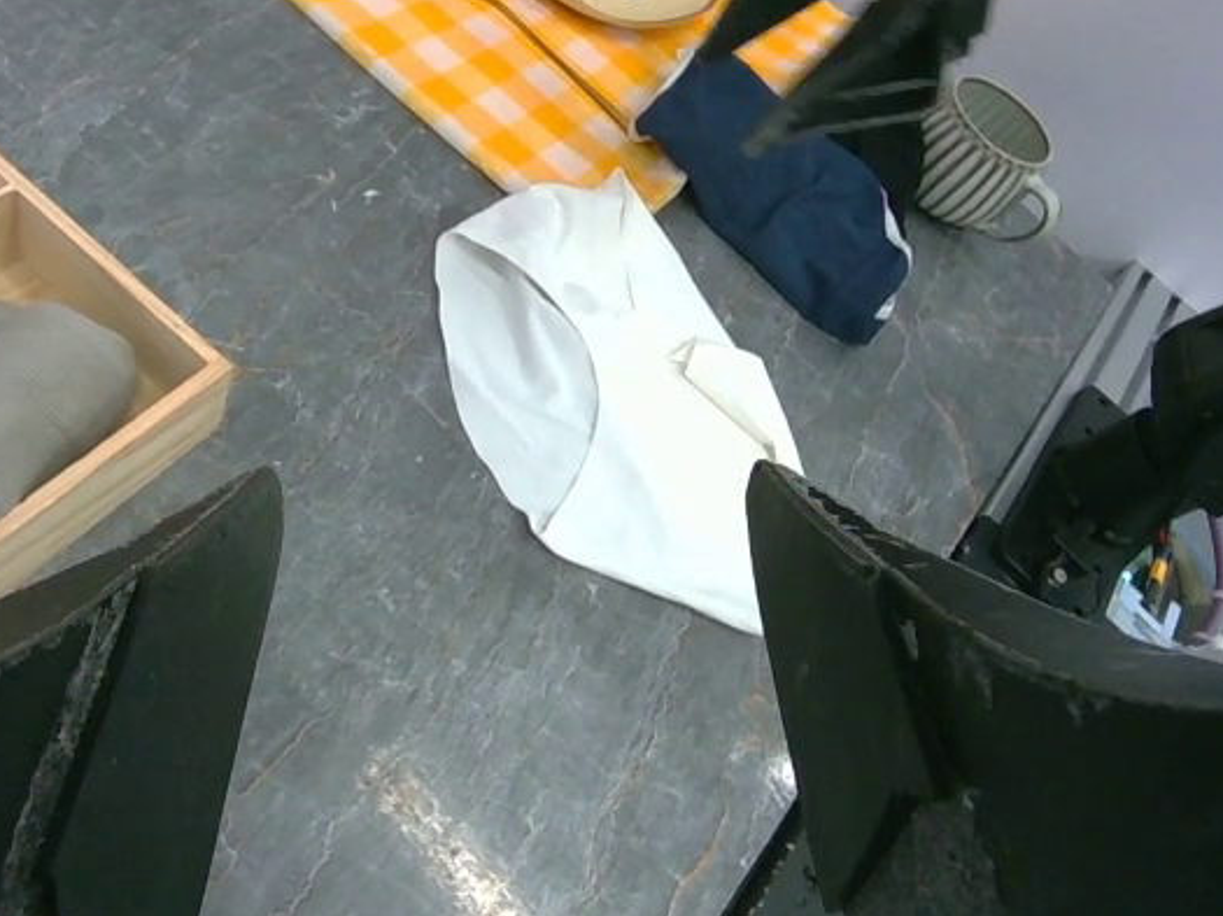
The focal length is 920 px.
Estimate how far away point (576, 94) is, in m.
0.588
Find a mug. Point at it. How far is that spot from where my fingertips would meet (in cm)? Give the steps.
Where the fingertips would meet: at (510, 485), depth ≈ 14.9 cm
Mug: at (986, 157), depth ≈ 61.0 cm
Ahead = object depth - fingertip depth = 61.0 - 14.9 = 46.1 cm
Right of the fingertips ≈ 31.5 cm
Down from the fingertips ≈ -16.2 cm
Total distance = sqrt(ahead^2 + right^2 + down^2) = sqrt(46.1^2 + 31.5^2 + (-16.2)^2) = 58.1 cm
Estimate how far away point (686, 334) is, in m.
0.512
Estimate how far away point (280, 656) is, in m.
0.344
